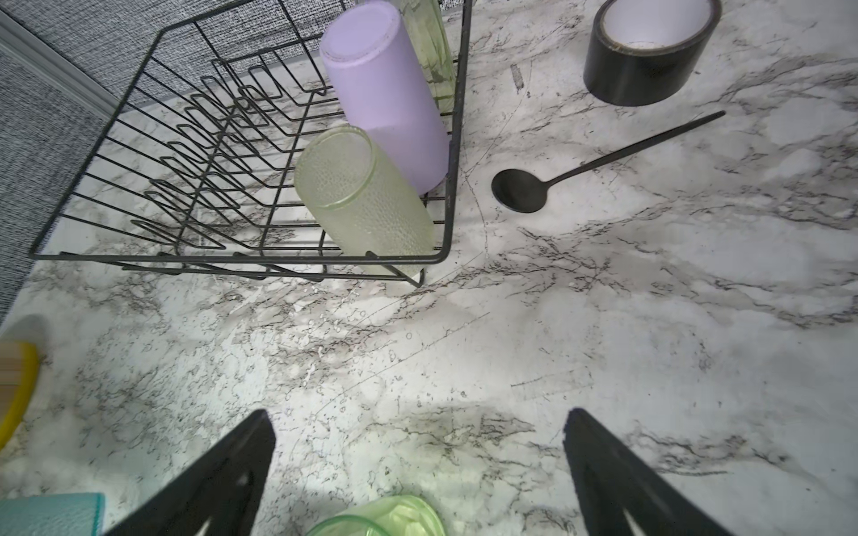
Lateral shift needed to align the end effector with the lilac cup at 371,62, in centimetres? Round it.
left 3

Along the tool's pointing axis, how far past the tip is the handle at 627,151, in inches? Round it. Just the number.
9

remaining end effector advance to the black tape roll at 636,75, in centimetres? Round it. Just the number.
25

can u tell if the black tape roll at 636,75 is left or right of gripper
right

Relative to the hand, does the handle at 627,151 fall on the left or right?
right

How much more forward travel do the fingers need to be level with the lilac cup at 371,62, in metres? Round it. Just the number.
0.16

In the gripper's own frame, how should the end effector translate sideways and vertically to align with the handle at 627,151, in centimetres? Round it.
right 19; up 5

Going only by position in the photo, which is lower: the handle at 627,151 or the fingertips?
the fingertips

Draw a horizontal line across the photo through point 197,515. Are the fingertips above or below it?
above

